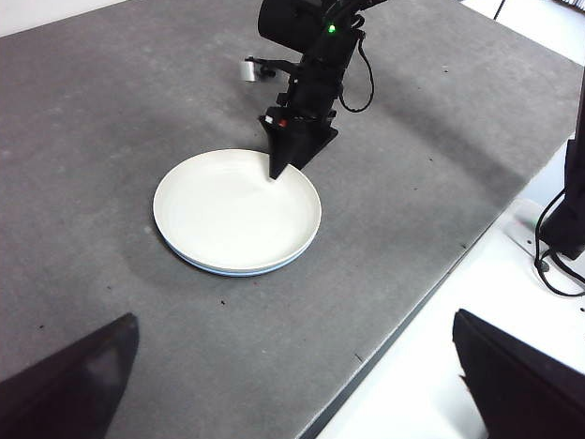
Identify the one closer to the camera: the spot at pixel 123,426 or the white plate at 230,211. spot at pixel 123,426
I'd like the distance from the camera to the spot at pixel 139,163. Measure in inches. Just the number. 23.2
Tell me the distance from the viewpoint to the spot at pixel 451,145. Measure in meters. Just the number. 0.689
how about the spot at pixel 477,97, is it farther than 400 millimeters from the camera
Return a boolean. True
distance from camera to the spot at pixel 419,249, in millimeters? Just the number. 554
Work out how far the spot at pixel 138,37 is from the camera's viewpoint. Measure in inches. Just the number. 30.2
